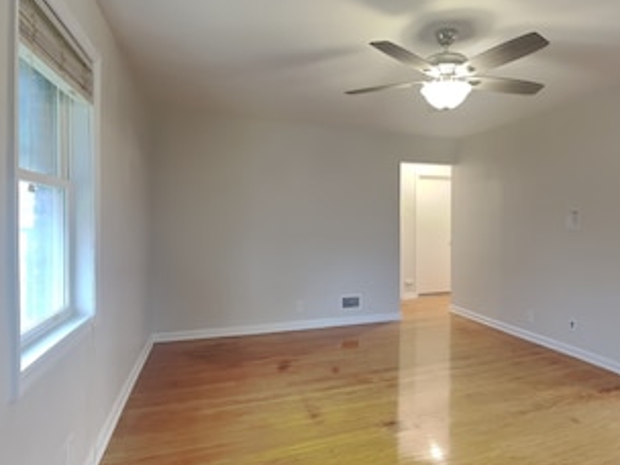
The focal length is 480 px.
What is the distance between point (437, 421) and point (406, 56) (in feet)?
7.19

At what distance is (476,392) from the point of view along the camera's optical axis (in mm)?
3397

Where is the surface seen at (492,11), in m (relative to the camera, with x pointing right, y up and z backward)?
(0.96, 1.15, -2.40)

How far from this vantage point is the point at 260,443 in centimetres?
279

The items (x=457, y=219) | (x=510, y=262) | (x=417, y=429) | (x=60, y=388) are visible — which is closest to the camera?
(x=60, y=388)

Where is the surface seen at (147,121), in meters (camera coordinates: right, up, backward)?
(-1.44, 1.02, -4.68)

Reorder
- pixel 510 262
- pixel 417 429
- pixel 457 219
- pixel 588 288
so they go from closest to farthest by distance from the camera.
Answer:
pixel 417 429, pixel 588 288, pixel 510 262, pixel 457 219

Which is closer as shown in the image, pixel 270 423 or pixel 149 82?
pixel 270 423

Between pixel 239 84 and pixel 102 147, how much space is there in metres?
1.51

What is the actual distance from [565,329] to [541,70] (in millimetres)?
2412

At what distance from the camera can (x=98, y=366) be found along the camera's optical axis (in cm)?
277

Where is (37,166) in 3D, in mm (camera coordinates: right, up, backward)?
(-1113, 275, -2195)

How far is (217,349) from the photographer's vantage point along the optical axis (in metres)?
4.85

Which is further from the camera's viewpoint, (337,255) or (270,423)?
(337,255)

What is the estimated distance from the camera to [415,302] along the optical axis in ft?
23.6

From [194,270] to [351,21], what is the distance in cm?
341

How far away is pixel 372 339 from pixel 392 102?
2.43 metres

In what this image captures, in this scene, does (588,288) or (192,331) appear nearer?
(588,288)

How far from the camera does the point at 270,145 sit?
5.45 m

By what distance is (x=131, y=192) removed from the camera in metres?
3.86

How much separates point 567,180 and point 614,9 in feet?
7.11

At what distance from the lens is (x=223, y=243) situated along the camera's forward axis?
5.37 m

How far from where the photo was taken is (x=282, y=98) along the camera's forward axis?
4.41 m
